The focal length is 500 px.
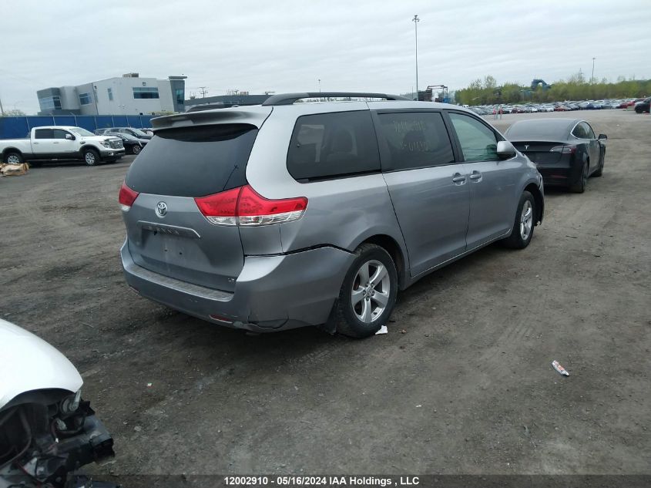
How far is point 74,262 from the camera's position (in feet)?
21.8

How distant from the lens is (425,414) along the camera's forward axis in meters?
3.09

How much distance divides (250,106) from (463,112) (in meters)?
2.69

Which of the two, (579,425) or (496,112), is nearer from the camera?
(579,425)

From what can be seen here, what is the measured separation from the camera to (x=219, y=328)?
4.43 metres

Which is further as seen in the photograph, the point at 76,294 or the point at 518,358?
the point at 76,294

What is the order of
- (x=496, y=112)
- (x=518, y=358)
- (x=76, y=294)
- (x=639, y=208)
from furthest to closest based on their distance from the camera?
1. (x=496, y=112)
2. (x=639, y=208)
3. (x=76, y=294)
4. (x=518, y=358)

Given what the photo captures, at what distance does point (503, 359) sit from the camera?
12.2 ft

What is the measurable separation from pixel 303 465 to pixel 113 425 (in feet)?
4.11

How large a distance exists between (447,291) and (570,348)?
1.45 meters

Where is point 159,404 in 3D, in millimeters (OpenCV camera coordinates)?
(-1090, 1054, 3299)

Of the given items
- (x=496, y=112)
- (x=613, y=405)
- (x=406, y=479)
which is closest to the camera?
(x=406, y=479)

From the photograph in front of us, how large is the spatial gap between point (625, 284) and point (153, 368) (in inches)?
182

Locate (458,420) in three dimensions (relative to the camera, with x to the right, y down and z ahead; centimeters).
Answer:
(80, 106, 302)

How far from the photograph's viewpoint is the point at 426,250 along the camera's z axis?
461 centimetres

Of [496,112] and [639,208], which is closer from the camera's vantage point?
[639,208]

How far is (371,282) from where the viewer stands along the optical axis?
13.2 ft

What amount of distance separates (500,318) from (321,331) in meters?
1.59

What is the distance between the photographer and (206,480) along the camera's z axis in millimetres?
2602

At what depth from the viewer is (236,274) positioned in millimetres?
3336

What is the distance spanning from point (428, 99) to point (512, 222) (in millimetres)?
4733

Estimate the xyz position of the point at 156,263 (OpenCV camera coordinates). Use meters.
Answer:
(-1.31, 0.15, 3.88)

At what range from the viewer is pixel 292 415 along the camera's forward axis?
3119mm
